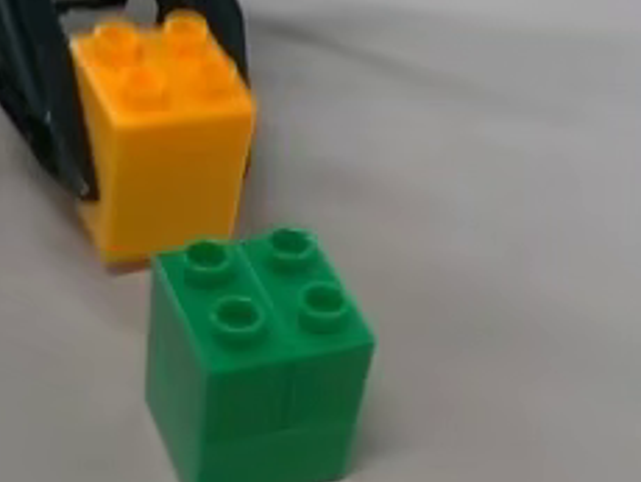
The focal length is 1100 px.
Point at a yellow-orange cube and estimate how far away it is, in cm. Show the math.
Pixel: (168, 101)
Opposite edges: (90, 140), (252, 134)
Apparent span = √((252 − 90)² + (140 − 134)²) = 162 px
Actual span ≈ 3.2 cm
Distance = focal length × actual span ÷ apparent span = 1100 × 3.2 ÷ 162 = 21.7 cm
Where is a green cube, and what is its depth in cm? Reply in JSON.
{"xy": [260, 349], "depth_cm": 17.5}
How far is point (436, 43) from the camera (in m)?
0.311
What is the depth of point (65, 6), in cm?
27.2
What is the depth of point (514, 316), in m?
0.237
